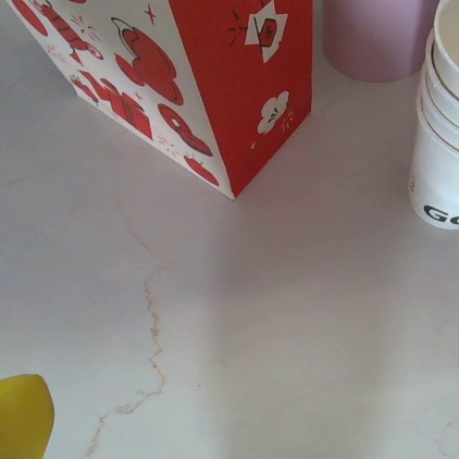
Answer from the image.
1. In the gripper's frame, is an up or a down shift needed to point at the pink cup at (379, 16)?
up
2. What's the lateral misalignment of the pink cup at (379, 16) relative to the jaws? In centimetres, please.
8.9 to the right
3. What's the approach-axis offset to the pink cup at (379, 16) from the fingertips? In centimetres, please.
29.5
